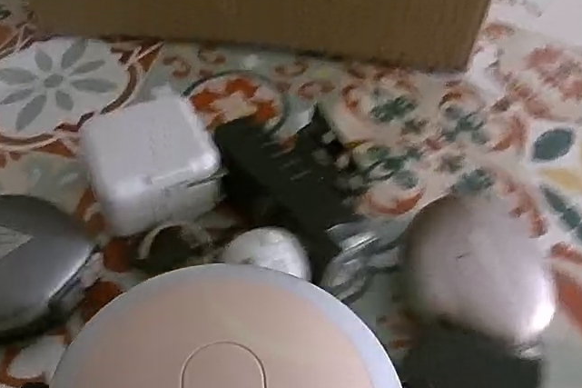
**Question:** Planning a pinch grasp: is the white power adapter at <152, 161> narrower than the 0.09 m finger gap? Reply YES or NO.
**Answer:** YES

